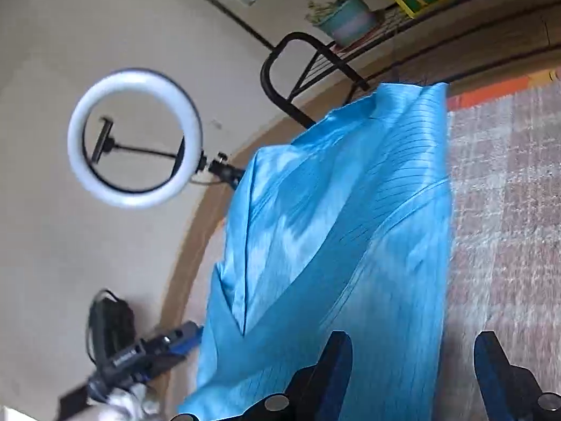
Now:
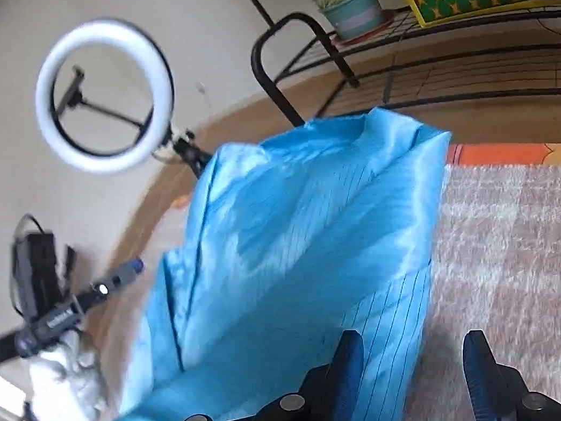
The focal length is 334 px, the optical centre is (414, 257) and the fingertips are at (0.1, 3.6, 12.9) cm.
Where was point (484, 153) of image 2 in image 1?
[474, 95]
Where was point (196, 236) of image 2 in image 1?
[243, 231]
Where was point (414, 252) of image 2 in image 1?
[431, 169]
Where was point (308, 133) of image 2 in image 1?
[330, 122]
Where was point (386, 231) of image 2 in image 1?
[407, 159]
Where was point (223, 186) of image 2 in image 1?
[263, 184]
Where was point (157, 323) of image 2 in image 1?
[217, 315]
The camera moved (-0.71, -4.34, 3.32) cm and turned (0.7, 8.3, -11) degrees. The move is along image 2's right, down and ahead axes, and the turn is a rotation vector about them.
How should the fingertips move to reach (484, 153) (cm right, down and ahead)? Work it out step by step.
Match in image 1: (474, 95)
Lens distortion: too large to triangulate
Estimated depth ≈ 19.2 cm
Right of the camera ≈ 4.3 cm
Down from the camera ≈ -6.3 cm
Offset = (right, down, depth) - fingertips = (4.3, -6.3, 19.2) - (0.1, 3.6, 12.9) = (4.2, -9.9, 6.3) cm
If I closed now, would that point be between the fingertips? no
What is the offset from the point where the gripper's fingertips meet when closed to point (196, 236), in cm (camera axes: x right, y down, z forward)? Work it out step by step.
Match in image 1: (243, 231)
Lens distortion: too large to triangulate
Estimated depth ≈ 25.4 cm
Right of the camera ≈ -19.7 cm
Down from the camera ≈ -1.9 cm
Offset = (right, down, depth) - fingertips = (-19.7, -1.9, 25.4) - (0.1, 3.6, 12.9) = (-19.8, -5.5, 12.5) cm
If I closed now, would that point be between the fingertips? no
